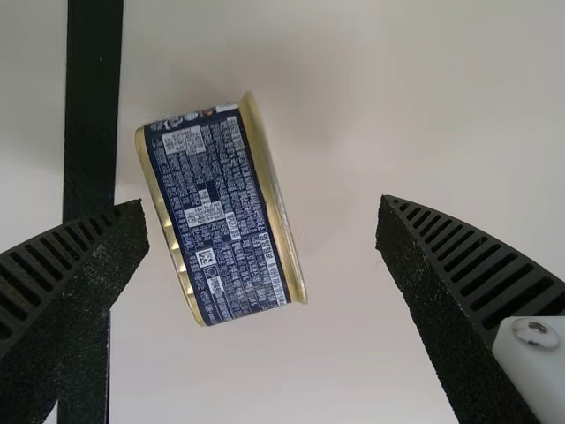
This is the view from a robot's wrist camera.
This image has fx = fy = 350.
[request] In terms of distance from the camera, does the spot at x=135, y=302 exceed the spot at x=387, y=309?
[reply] Nope
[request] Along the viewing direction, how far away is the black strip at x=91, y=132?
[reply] Around 18.2 cm
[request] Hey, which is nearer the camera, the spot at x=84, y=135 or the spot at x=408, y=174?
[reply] The spot at x=84, y=135
